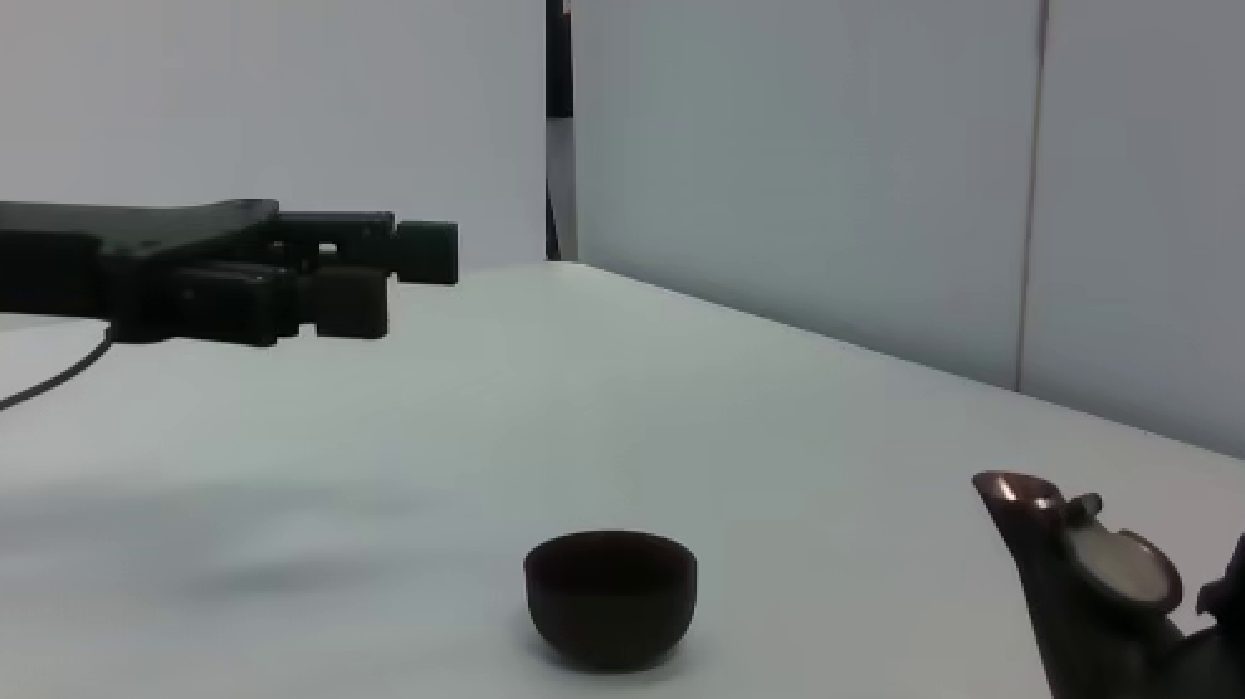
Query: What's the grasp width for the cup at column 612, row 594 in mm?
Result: about 48 mm
